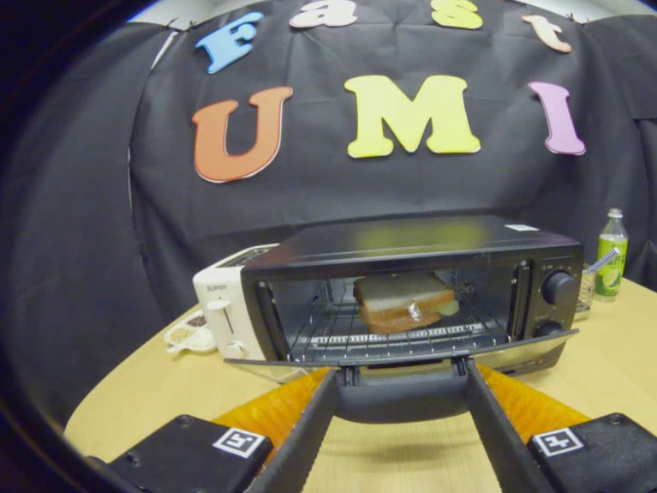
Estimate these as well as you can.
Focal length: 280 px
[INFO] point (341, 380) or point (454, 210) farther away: point (454, 210)
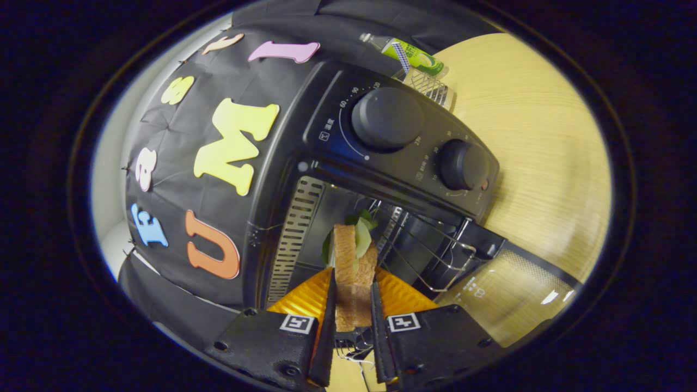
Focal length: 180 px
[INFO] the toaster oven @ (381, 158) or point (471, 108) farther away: point (471, 108)
